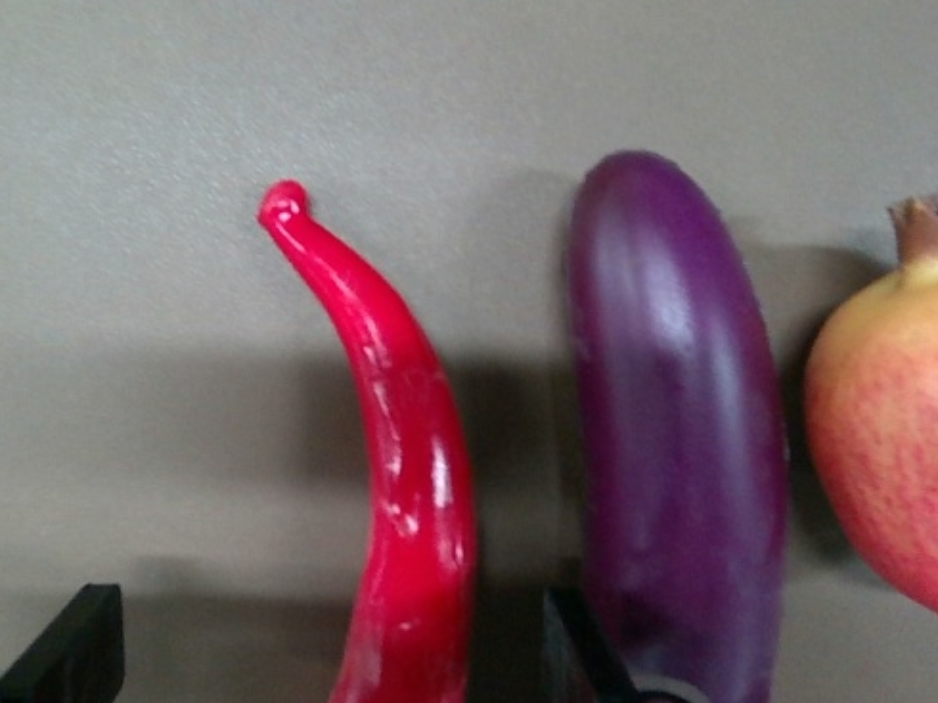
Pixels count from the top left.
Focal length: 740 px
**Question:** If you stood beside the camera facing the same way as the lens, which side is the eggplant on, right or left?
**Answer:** Right.

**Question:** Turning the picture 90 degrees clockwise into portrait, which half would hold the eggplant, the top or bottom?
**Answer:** Bottom.

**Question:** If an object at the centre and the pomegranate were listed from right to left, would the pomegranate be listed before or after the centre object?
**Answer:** Before.

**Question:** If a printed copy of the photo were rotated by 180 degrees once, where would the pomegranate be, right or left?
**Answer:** Left.

